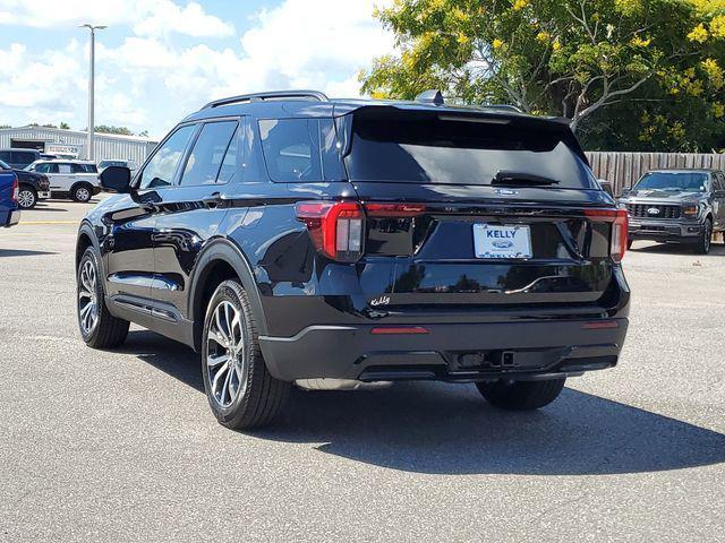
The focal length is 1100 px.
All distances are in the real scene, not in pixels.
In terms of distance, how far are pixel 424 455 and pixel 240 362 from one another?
1110 millimetres

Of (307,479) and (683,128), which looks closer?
(307,479)

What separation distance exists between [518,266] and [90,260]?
162 inches

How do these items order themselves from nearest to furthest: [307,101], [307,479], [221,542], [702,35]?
[221,542], [307,479], [307,101], [702,35]

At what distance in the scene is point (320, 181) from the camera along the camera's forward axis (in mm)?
5480

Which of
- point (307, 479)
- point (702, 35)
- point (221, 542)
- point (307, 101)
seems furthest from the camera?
point (702, 35)

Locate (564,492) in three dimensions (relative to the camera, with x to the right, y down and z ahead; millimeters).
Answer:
(911, 998, 4953)

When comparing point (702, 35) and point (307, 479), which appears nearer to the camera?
point (307, 479)

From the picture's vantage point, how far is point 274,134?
6.09 meters

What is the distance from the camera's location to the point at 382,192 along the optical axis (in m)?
5.30

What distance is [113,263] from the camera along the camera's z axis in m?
7.93

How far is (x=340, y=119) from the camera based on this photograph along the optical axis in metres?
5.61

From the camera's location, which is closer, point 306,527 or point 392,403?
point 306,527

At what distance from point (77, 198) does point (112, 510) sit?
3867 centimetres

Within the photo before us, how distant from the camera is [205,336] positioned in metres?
6.26

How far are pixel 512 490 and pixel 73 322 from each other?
19.1 feet

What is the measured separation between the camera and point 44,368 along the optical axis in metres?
7.64

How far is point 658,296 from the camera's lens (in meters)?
13.4

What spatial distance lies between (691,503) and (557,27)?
31187mm

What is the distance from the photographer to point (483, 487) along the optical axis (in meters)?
5.02

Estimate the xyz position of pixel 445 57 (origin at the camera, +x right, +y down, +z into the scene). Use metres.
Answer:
(2.69, -6.93, 35.47)

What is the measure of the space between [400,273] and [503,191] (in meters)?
0.73

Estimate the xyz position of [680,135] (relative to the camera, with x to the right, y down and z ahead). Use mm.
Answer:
(10314, -4431, 35688)
